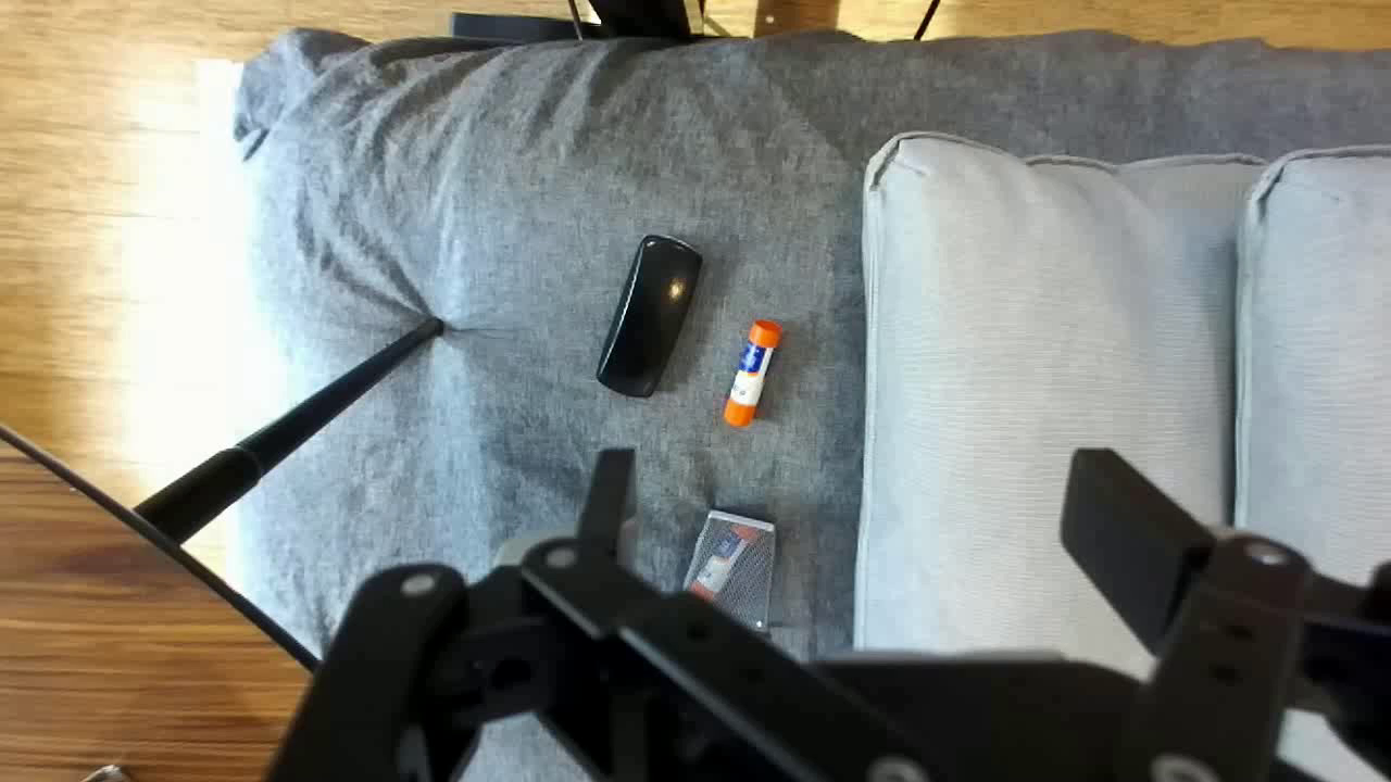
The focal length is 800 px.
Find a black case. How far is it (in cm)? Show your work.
Position in the image: (650, 315)
Opposite edges: (620, 393), (678, 240)
Size in the image = √((678 − 620)² + (393 − 240)²) = 164 px
Real size ≈ 15.9 cm
Depth = focal length × real size / size in the image = 800 × 15.9 / 164 = 77.6 cm
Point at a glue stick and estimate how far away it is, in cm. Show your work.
Position in the image: (751, 374)
Opposite edges: (734, 426), (769, 321)
Size in the image = √((769 − 734)² + (426 − 321)²) = 111 px
Real size ≈ 10.8 cm
Depth = focal length × real size / size in the image = 800 × 10.8 / 111 = 77.8 cm
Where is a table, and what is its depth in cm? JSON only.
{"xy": [130, 607], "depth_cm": 33.6}
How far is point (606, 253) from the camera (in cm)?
77.5
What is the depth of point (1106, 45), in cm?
79.2
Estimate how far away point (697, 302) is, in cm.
77.7
